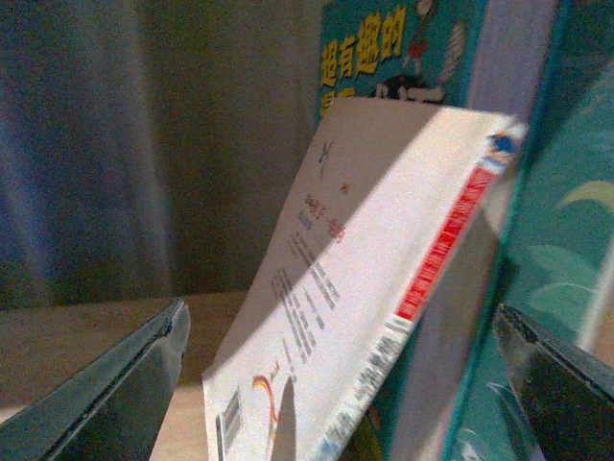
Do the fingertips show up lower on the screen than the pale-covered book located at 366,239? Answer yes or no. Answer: Yes.
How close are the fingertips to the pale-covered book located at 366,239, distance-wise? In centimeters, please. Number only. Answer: 3.8
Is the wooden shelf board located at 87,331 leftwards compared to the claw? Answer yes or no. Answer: Yes.
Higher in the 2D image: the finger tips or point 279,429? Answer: The finger tips.
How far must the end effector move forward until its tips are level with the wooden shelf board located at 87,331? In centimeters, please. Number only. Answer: 17.4
